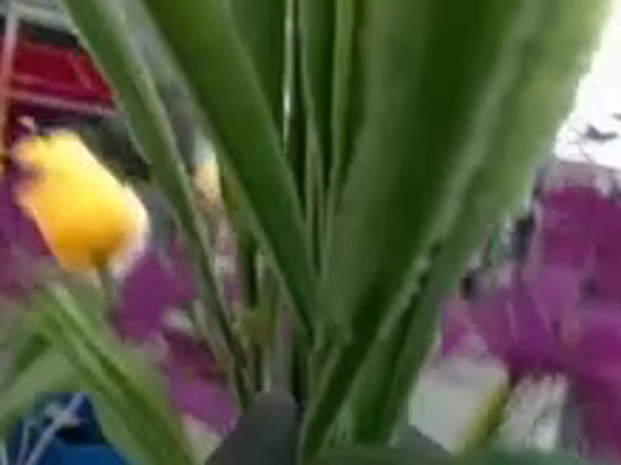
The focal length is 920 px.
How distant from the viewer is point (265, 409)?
0.097m

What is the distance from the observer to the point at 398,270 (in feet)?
0.303

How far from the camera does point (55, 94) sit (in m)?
4.975

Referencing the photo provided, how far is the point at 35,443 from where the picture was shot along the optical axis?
9.403 ft

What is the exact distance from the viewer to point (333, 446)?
89 millimetres
